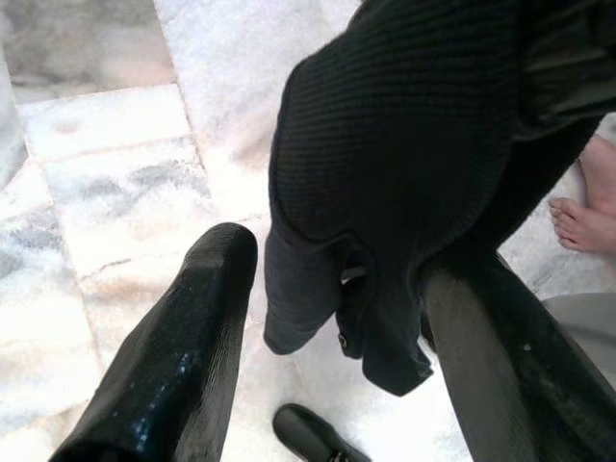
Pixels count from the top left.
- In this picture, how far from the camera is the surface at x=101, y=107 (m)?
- Around 0.728 meters.
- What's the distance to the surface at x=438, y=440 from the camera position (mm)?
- Around 637 millimeters.
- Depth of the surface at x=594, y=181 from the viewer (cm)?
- Around 69.3 centimeters.
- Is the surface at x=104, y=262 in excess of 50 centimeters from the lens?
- Yep.
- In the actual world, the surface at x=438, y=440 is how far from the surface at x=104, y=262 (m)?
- Around 0.649 meters.
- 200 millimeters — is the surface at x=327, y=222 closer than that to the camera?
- Yep.
